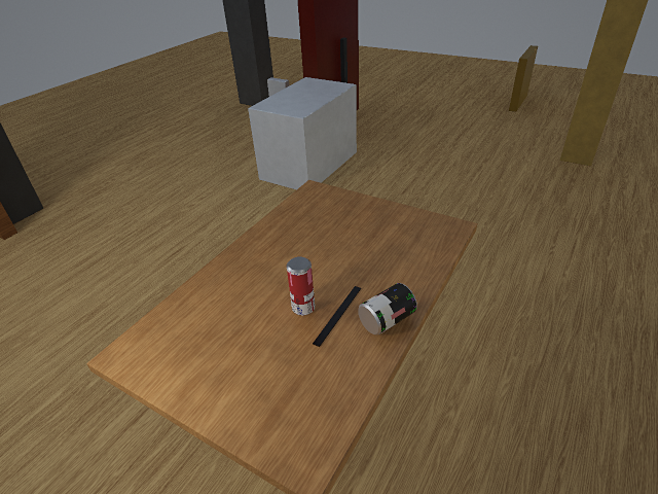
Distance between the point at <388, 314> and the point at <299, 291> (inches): 7.6
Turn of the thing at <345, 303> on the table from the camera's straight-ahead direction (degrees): 31
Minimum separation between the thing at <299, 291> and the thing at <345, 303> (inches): 1.8
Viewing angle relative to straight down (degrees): 52
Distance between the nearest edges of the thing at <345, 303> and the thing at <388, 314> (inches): 1.9
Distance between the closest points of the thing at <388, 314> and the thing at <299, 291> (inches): 4.2
